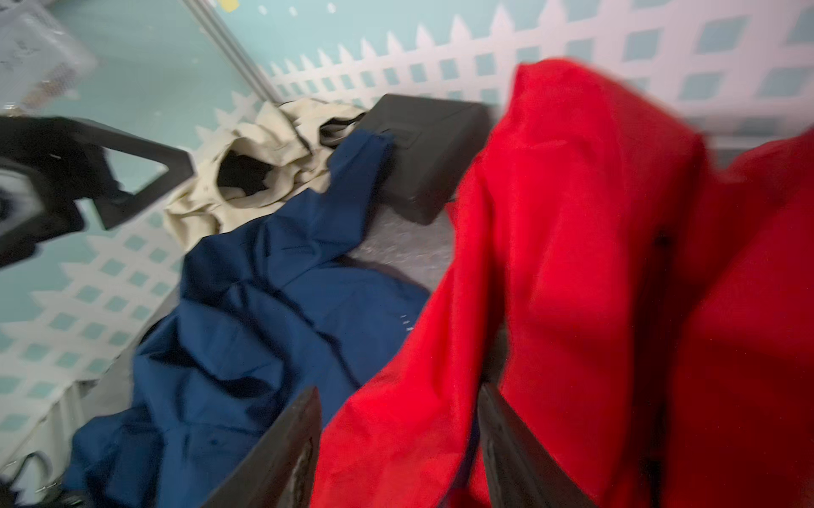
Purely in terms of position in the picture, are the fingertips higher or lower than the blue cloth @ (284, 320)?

Lower

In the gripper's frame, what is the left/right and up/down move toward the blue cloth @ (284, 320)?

Left: 0.154m, down: 0.158m

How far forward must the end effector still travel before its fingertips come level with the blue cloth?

0.228m

